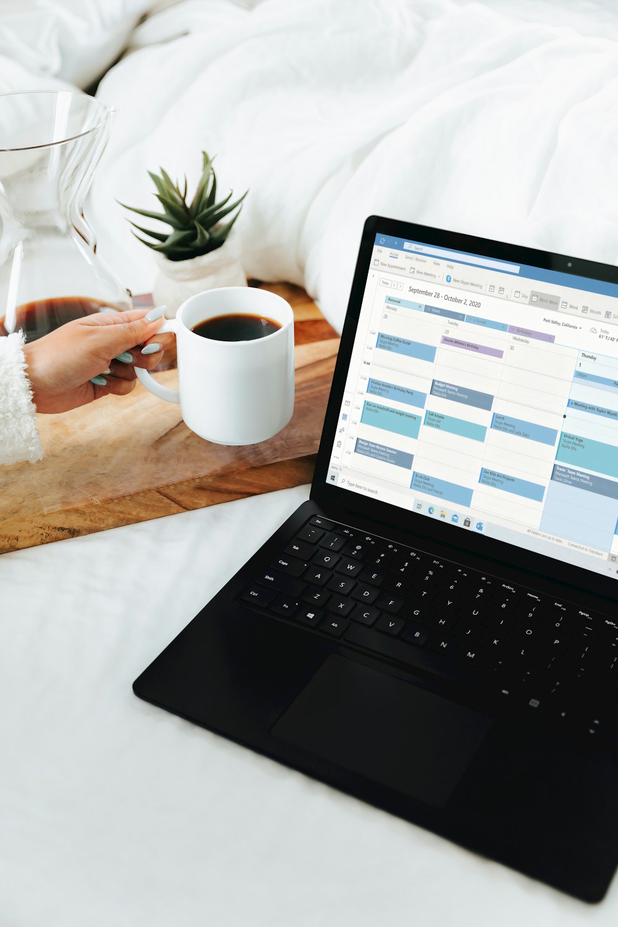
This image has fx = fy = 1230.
The longest side of the laptop trackpad is approximately 10.8 cm.
In the real world, the longest dimension of the white fabric planter is about 7.6 cm.
In this image, the depth of the white fabric planter is roughly 99.4 cm.
Comparing the white ceramic mug with the laptop trackpad, the object at greater depth is the white ceramic mug.
